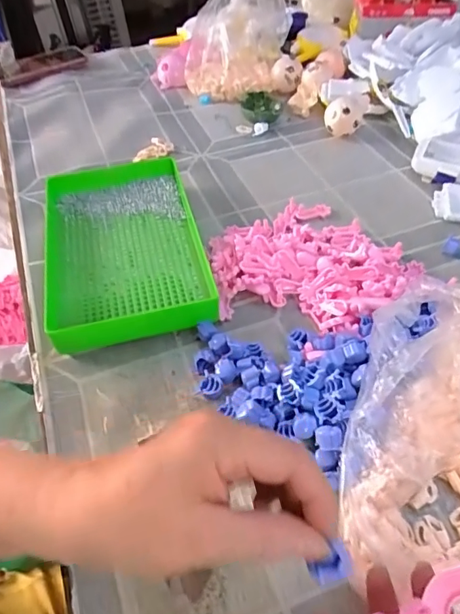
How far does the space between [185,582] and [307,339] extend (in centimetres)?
20.6

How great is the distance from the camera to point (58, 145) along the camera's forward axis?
0.684 m

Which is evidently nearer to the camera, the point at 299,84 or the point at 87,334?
the point at 87,334

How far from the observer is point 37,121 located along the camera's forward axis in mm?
748

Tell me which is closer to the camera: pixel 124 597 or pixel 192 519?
pixel 192 519

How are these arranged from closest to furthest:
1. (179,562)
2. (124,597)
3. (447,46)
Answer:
1. (179,562)
2. (124,597)
3. (447,46)

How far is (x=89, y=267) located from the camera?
493mm

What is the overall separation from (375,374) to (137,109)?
58.1 cm

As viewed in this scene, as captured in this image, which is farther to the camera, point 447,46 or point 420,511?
point 447,46

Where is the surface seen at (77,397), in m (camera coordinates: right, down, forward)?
(-0.126, 0.075, 0.403)

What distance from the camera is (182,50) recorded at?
0.796 meters

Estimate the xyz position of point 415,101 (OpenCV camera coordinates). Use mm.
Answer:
(238, -262, 629)

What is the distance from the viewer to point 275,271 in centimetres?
45.6

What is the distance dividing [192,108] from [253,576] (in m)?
0.653

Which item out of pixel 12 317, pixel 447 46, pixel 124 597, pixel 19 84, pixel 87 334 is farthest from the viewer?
pixel 12 317

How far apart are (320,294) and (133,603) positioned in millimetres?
281

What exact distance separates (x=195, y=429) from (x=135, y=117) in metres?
0.611

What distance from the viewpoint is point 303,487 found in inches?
8.85

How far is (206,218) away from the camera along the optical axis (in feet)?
1.846

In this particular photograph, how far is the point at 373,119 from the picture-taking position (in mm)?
682

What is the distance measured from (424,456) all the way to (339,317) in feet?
0.444

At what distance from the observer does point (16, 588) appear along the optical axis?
409 mm

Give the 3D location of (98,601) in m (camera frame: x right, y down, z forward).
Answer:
(-0.080, 0.179, 0.291)
